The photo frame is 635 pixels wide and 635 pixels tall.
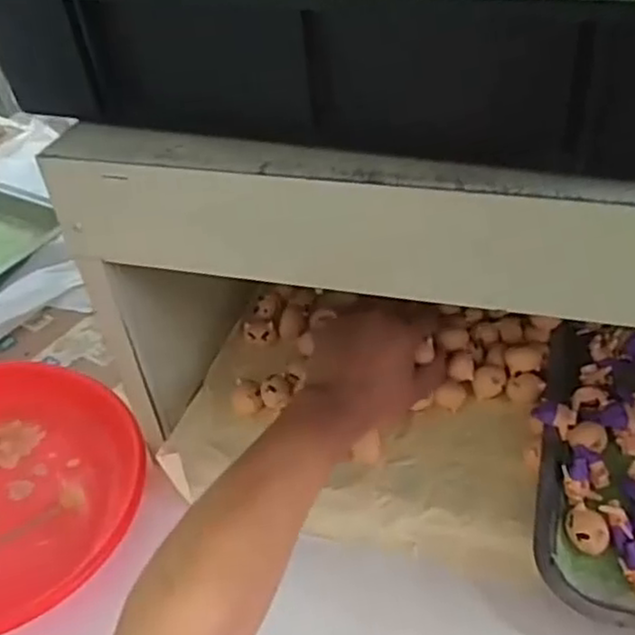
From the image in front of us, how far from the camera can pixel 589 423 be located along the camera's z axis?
0.526 metres

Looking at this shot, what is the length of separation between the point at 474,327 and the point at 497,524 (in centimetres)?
17.5

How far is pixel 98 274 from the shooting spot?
446 mm

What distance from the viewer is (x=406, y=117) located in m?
0.347

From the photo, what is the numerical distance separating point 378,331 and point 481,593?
0.185 m

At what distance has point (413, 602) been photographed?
1.558 ft

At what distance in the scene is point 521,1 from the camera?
27.7 cm

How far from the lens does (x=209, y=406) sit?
1.949 ft

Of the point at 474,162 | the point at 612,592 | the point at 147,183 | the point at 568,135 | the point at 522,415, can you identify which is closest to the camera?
the point at 568,135

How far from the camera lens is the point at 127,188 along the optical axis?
39.6cm

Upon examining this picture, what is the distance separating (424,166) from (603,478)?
28.2 cm

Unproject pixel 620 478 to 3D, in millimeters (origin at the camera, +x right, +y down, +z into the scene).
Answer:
(213, 111, 506)

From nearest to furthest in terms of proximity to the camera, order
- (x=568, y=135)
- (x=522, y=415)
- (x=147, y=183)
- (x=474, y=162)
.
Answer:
1. (x=568, y=135)
2. (x=474, y=162)
3. (x=147, y=183)
4. (x=522, y=415)

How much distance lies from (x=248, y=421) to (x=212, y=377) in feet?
0.186

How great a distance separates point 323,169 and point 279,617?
0.284 m

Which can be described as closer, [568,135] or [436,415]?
[568,135]

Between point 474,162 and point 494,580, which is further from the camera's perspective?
point 494,580

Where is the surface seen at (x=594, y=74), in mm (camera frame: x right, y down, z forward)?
(114, -101, 282)

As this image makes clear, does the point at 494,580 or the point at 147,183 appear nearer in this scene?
the point at 147,183

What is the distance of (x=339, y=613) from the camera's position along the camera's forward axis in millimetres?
469

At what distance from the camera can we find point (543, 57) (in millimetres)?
291

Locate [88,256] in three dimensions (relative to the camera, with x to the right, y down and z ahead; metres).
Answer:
(-0.141, -0.039, 0.436)

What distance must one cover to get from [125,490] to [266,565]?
8.33 inches
